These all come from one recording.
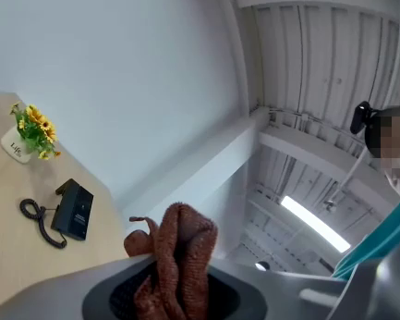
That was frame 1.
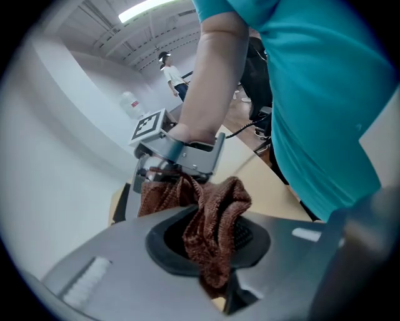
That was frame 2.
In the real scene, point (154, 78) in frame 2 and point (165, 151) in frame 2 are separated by 4.96 metres, point to point.
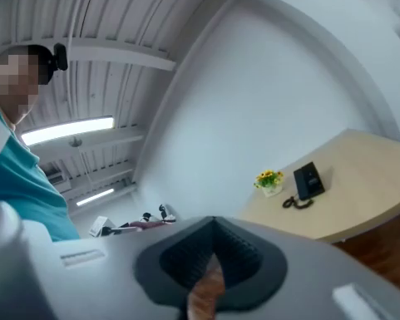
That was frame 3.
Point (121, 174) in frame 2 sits 0.78 metres from the camera.
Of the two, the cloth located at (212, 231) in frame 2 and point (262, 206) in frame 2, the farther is point (262, 206) in frame 2.
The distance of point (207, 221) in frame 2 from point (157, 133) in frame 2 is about 0.12 metres.
